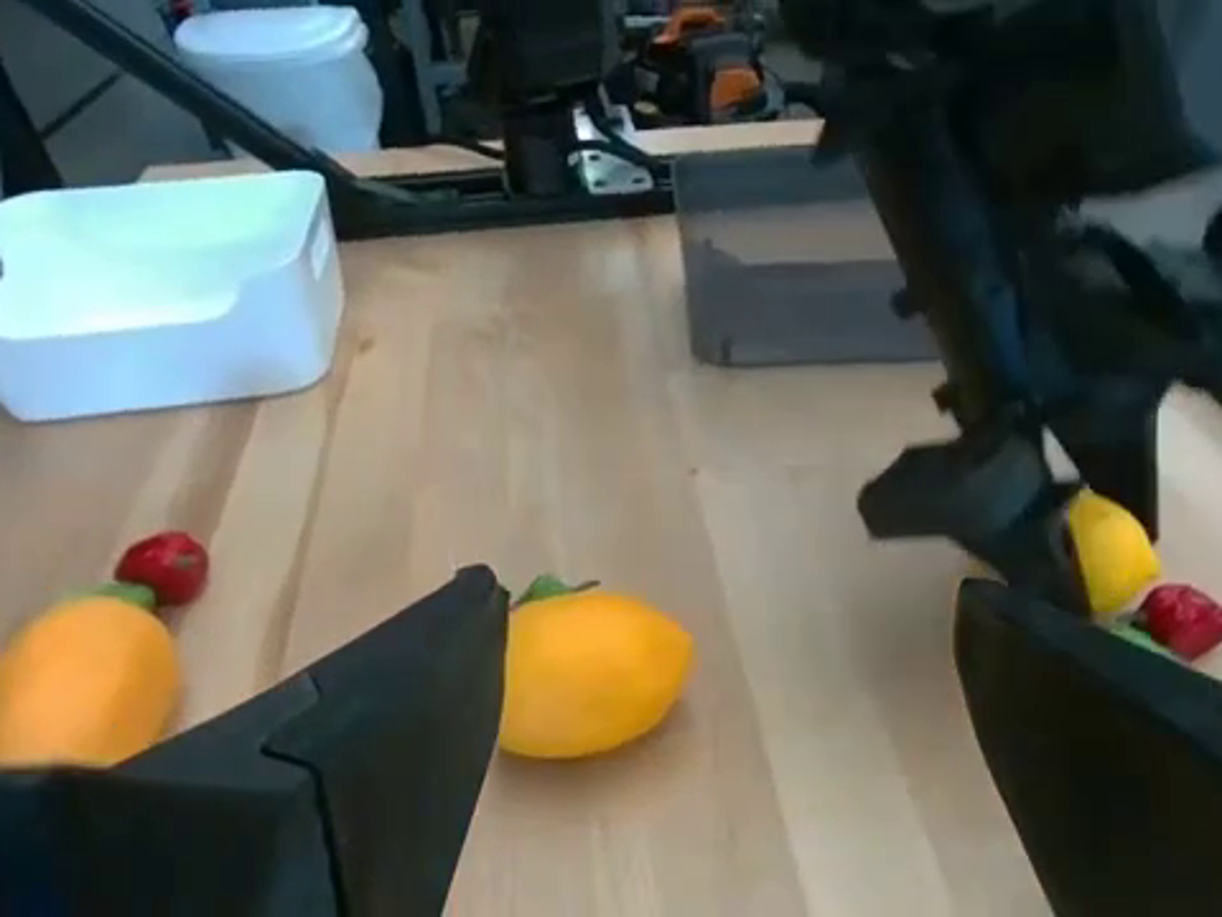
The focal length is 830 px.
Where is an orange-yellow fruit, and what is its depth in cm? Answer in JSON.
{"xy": [596, 663], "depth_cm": 27.9}
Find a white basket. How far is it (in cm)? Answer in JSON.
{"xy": [189, 278], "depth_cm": 54.0}
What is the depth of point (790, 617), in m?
0.353
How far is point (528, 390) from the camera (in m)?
0.478
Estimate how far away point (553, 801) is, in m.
0.292
